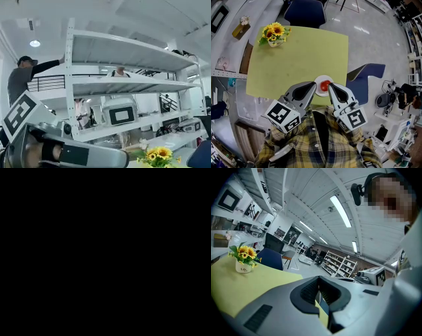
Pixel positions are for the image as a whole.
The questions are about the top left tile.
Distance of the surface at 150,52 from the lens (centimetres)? approx. 138.6 centimetres
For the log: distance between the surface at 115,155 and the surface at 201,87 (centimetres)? approx. 210.0 centimetres
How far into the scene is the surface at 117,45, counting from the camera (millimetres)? approx. 1280 millimetres
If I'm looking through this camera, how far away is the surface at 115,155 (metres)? approx. 0.116 metres
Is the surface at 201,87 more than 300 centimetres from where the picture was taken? no
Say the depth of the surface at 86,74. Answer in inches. approx. 253.3 inches
